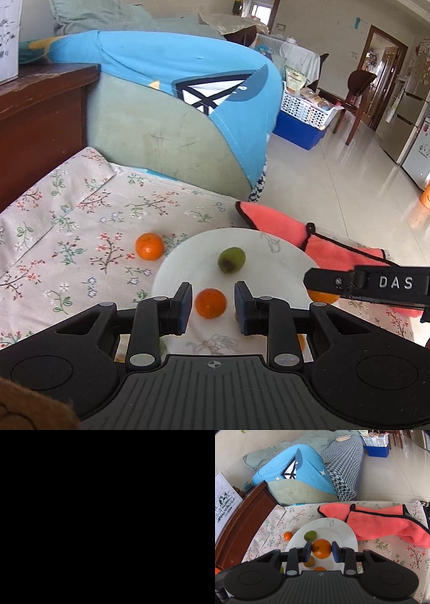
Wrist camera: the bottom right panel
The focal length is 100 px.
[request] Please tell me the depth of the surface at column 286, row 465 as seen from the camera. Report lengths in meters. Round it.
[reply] 0.29 m.
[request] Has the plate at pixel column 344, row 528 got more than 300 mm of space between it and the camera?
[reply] No.
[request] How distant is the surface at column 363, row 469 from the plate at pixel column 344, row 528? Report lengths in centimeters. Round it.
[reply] 114 cm.
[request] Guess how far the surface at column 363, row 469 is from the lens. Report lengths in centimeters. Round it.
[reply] 104 cm.
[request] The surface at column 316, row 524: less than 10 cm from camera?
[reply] No.
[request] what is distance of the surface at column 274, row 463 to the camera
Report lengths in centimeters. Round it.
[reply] 31 cm.
